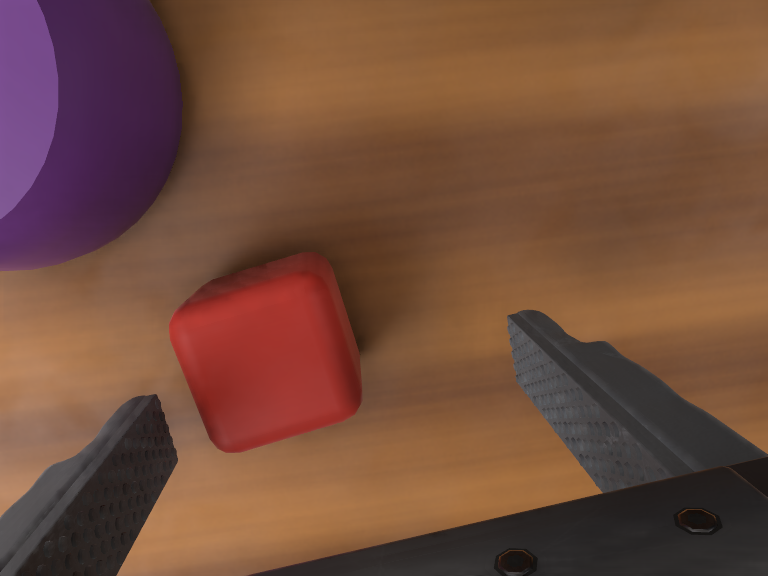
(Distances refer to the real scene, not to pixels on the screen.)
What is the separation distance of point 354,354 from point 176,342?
53 mm

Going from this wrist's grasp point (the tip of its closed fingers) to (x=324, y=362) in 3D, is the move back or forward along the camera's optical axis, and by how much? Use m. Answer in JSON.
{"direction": "back", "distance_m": 0.020}

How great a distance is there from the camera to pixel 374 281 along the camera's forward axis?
0.680 feet

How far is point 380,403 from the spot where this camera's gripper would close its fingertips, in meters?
0.039

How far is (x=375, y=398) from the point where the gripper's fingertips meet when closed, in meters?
0.038

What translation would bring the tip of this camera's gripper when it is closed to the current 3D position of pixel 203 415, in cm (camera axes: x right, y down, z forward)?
(-3.8, 0.5, -1.7)

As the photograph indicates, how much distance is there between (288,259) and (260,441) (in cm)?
5.8

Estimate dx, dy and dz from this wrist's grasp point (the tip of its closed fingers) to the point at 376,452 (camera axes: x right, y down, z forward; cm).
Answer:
(1.1, 3.2, 4.0)

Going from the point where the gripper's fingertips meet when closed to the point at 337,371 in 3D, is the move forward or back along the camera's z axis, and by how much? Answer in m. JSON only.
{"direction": "back", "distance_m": 0.018}

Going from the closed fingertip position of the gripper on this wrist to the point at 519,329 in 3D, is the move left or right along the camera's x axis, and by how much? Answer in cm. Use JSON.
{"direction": "right", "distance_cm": 5.3}

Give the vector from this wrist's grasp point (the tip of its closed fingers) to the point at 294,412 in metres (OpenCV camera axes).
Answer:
(-0.012, 0.004, -0.018)

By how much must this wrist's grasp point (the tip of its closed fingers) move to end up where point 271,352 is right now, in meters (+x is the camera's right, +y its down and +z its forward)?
(-0.018, -0.014, -0.022)

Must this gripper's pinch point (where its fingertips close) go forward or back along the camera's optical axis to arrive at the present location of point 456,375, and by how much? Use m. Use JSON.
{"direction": "forward", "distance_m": 0.035}

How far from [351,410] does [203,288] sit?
61 mm

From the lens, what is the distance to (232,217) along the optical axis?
0.652 feet

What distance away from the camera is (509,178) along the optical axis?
0.664ft

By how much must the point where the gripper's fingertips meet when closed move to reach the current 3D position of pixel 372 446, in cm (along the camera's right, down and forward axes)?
(0.9, 2.9, 3.9)

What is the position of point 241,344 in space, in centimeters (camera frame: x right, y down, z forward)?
(-3.9, 1.6, 15.9)

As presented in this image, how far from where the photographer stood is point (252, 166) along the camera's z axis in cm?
19.5

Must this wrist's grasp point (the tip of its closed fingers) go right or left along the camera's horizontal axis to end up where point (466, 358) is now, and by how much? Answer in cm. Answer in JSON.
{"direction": "right", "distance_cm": 4.5}
